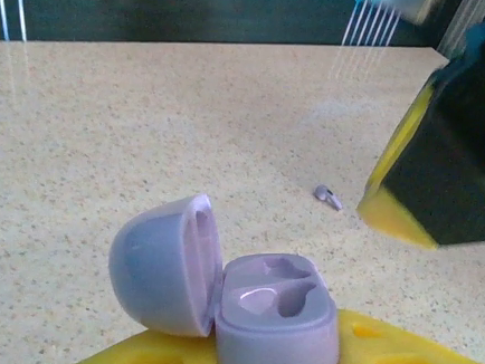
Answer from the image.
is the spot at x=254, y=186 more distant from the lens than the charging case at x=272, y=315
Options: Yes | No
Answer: Yes
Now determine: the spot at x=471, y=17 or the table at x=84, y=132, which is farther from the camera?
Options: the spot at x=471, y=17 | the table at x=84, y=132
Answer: the spot at x=471, y=17
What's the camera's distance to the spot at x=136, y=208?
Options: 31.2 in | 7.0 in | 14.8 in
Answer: 14.8 in
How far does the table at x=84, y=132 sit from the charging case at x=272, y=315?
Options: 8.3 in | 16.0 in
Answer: 16.0 in
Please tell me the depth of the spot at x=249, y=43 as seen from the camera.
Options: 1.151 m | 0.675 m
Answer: 0.675 m
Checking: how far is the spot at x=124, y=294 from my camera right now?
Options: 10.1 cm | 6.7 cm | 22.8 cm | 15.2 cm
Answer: 6.7 cm
